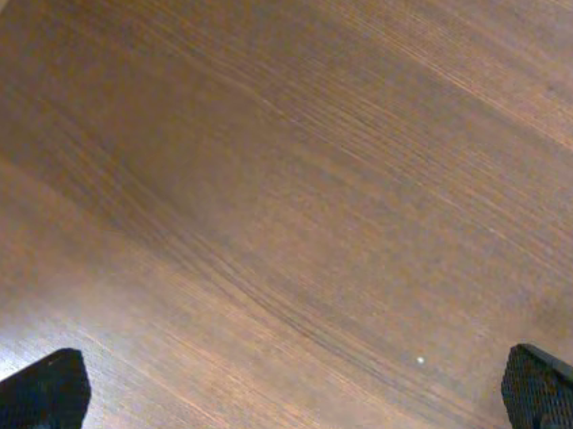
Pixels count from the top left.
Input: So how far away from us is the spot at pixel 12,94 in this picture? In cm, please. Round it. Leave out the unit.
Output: 44
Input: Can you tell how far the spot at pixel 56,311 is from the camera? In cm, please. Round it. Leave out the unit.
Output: 42
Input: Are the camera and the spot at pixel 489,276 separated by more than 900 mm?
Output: no
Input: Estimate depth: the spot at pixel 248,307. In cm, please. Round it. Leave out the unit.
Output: 40
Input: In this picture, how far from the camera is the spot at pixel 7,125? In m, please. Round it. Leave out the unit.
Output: 0.44
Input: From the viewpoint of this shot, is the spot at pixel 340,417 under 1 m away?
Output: yes
